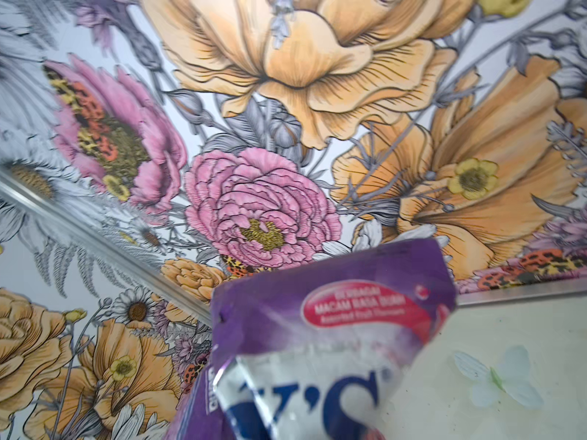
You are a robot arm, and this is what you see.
[request] How much distance separates the camera from the spot at pixel (94,83)?
a. 24cm
b. 40cm
[reply] b
[request] At what distance from the camera does the spot at pixel (333,159) appear?
a. 38cm
b. 83cm
c. 25cm
d. 56cm
[reply] a
[request] distance from camera to the spot at pixel (145,158)?
a. 93cm
b. 48cm
c. 178cm
d. 342cm
[reply] b
[request] If I drew a straight line from the spot at pixel (258,176) to the spot at pixel (305,20), how long would it be?
a. 9cm
b. 14cm
c. 22cm
d. 6cm
[reply] c
[request] The spot at pixel (136,180) or the spot at pixel (258,176): which one is nearer the camera?
a. the spot at pixel (136,180)
b. the spot at pixel (258,176)
[reply] b
[request] The spot at pixel (305,20) — depth?
a. 28cm
b. 16cm
c. 9cm
[reply] a
